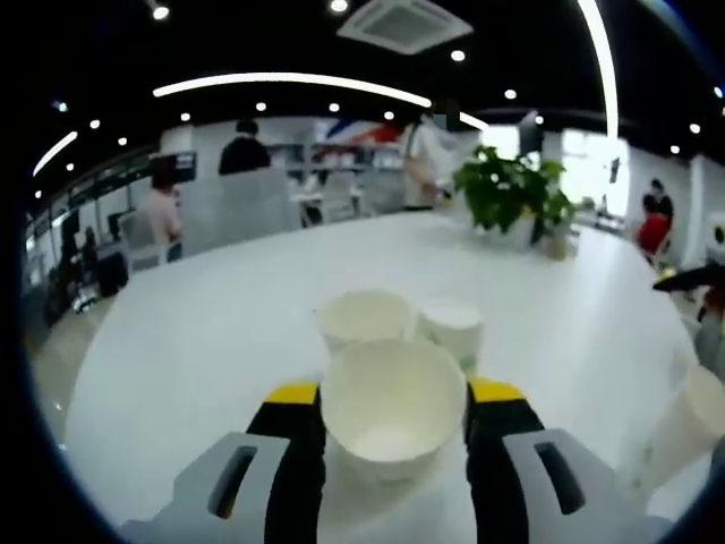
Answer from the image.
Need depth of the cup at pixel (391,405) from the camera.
The camera is 102 millimetres from the cup at pixel (391,405).
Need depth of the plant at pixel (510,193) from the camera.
The camera is 536 millimetres from the plant at pixel (510,193).
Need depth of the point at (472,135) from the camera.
The camera is 5015 millimetres from the point at (472,135).
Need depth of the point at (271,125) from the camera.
The camera is 3728 millimetres from the point at (271,125).
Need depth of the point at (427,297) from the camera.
The camera is 382 millimetres from the point at (427,297).
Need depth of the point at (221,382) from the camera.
The camera is 198 millimetres from the point at (221,382).
